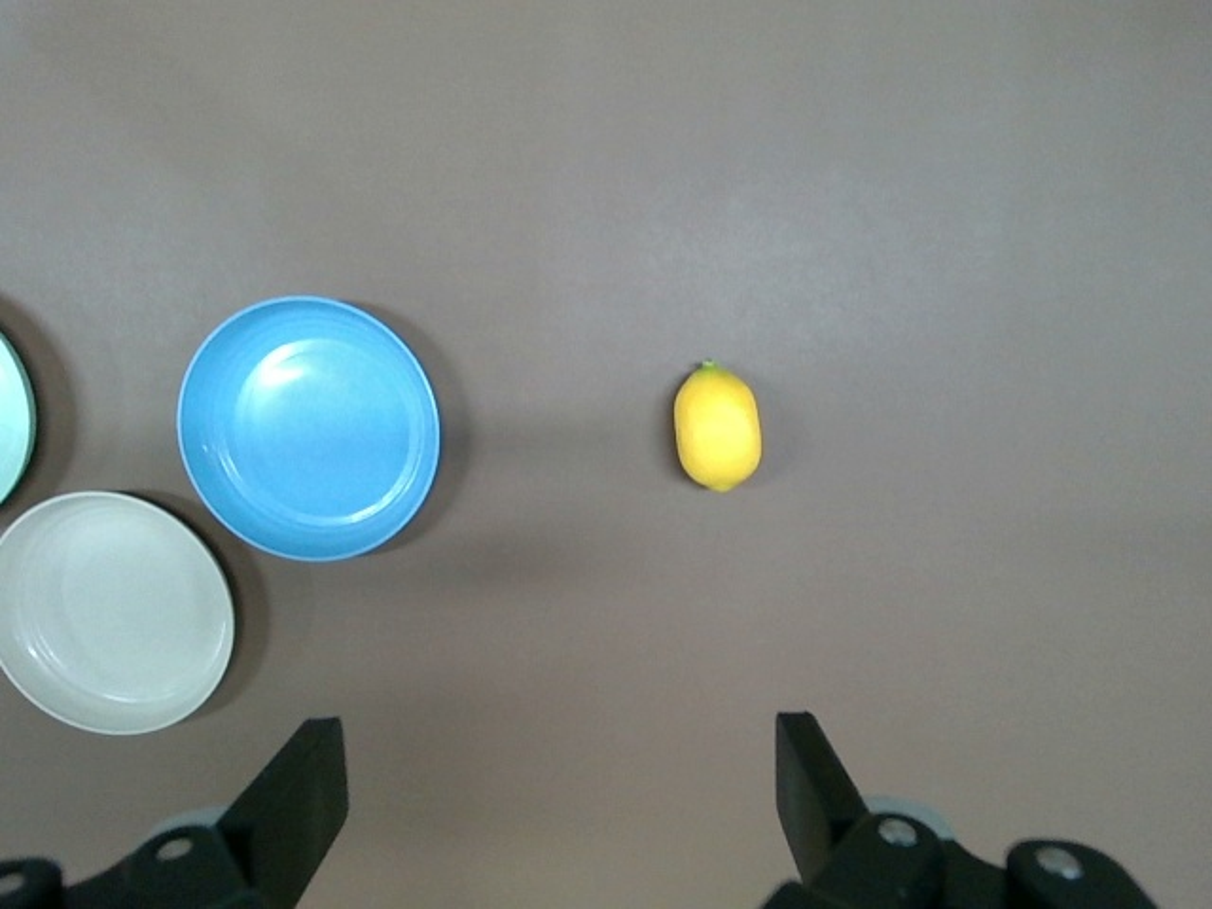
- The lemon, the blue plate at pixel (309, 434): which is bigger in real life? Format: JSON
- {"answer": "blue plate"}
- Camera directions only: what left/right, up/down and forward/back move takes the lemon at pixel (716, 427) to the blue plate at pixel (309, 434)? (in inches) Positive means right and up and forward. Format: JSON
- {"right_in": -11.9, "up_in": -0.1, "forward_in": 2.6}
